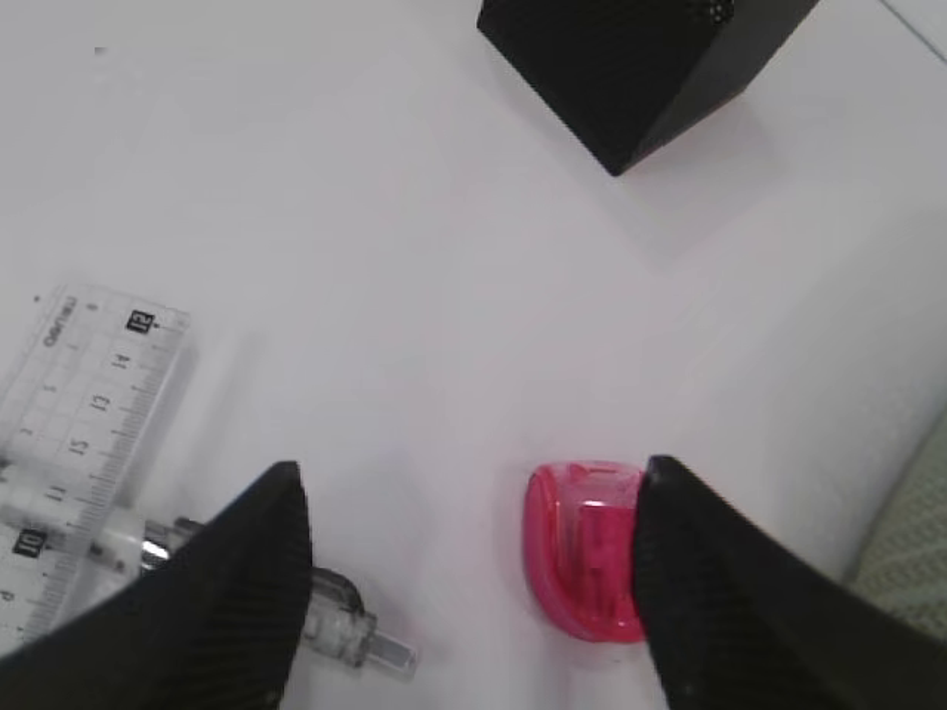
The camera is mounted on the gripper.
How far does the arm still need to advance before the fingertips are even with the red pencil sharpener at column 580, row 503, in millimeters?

Approximately 39 millimeters.

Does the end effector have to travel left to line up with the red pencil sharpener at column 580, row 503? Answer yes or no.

No.

